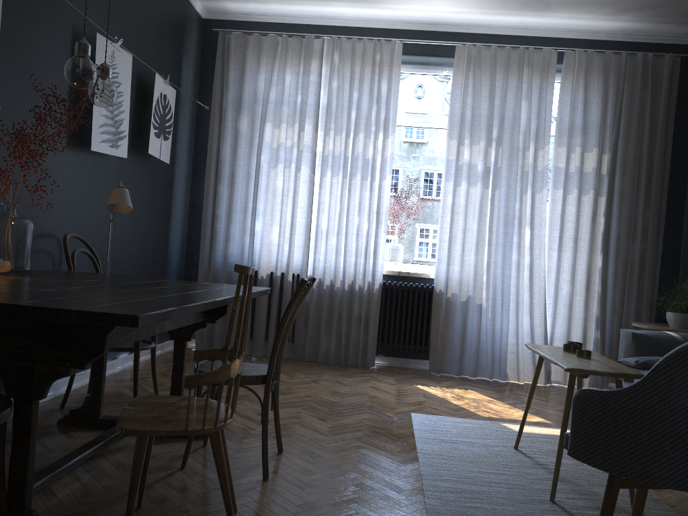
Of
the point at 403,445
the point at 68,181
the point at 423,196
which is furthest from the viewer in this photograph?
the point at 423,196

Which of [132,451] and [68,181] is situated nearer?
[132,451]

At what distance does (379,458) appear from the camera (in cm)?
273

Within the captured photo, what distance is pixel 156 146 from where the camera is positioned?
168 inches

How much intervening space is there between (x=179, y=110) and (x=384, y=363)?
277 cm

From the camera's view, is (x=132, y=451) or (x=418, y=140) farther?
(x=418, y=140)

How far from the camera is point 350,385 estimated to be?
4.28 metres

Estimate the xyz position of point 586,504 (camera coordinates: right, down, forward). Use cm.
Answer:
(96, 94, 236)

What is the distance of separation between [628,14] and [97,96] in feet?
13.7

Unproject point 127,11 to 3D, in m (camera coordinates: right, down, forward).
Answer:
(-1.41, -1.67, 3.89)

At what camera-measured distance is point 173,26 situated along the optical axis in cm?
467

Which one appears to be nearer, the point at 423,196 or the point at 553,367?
the point at 553,367

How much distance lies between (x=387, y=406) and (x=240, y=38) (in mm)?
3361

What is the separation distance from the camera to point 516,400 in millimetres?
4215

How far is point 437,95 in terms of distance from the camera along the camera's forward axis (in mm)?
5400

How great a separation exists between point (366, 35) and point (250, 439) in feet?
12.4

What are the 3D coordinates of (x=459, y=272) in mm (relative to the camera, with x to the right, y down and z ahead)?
(974, 41, 5008)

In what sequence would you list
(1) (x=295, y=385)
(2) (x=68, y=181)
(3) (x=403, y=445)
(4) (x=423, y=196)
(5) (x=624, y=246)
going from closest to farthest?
(3) (x=403, y=445) → (2) (x=68, y=181) → (1) (x=295, y=385) → (5) (x=624, y=246) → (4) (x=423, y=196)

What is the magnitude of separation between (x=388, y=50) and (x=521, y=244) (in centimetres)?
197

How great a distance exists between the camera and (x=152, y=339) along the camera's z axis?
11.2 feet

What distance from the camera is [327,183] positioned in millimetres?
5088

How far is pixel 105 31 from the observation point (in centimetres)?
364

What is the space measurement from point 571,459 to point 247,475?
5.29 ft
